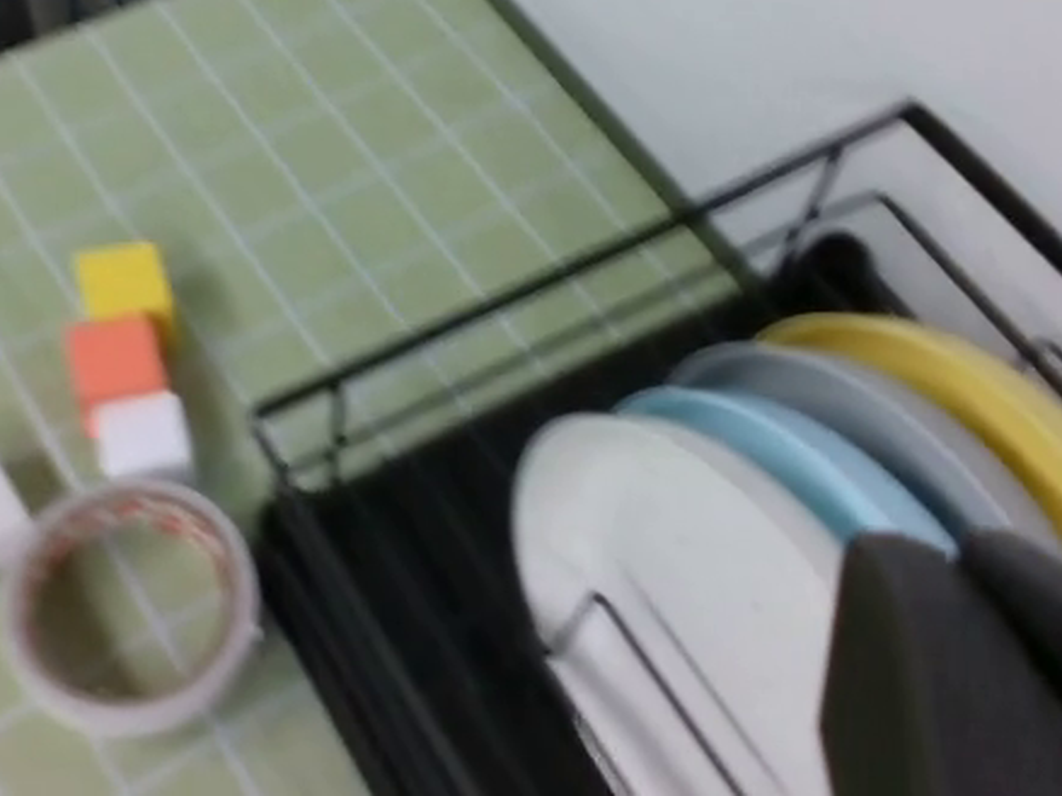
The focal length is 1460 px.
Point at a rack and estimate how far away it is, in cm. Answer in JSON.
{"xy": [395, 451], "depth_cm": 60.8}
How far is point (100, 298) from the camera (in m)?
0.608
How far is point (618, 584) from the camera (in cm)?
48.7
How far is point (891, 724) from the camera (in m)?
0.099
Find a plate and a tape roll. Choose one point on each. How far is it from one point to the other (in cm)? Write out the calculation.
Plate: at (857, 499), depth ≈ 41.1 cm
Tape roll: at (168, 506), depth ≈ 56.2 cm
Gap in the image plane ≈ 21.4 cm
Depth gap = 56.2 − 41.1 = 15.1 cm
Total distance = √(gap in the image plane² + depth gap²) = √(21.4² + 15.1²) = 26.2 cm
